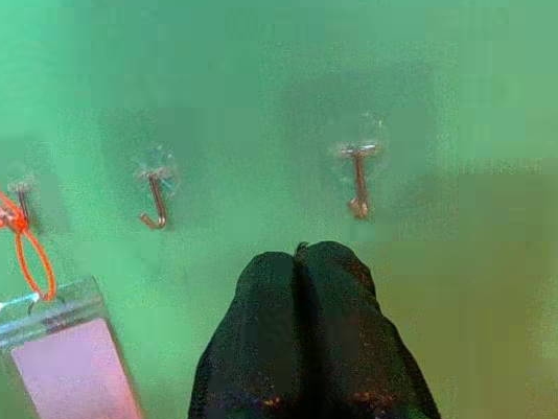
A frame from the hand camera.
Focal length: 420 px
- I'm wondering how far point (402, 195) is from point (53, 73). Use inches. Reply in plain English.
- Roughly 6 in in a straight line.
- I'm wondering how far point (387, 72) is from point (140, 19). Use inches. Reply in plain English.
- Roughly 4 in in a straight line.
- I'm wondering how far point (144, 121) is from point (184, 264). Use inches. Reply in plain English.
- Roughly 3 in in a straight line.
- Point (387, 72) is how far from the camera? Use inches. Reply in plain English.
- About 6 in.
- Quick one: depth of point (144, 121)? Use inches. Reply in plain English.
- That's 7 in.
